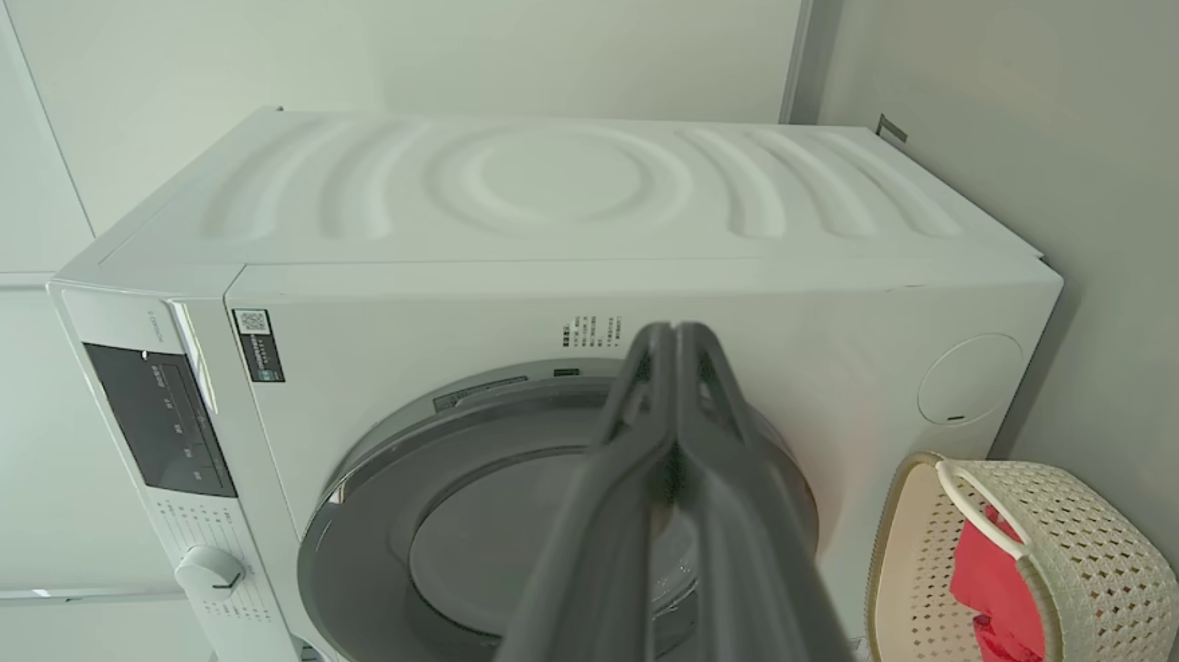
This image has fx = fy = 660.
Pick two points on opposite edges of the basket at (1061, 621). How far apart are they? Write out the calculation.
Physical span ≈ 25.7 cm
Edge pixels: (868, 605), (1175, 632)
Span in the image = √((1175 - 868)² + (632 - 605)²) = 308 px
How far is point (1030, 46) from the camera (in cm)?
62.0
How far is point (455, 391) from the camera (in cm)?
50.5
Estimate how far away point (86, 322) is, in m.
0.479
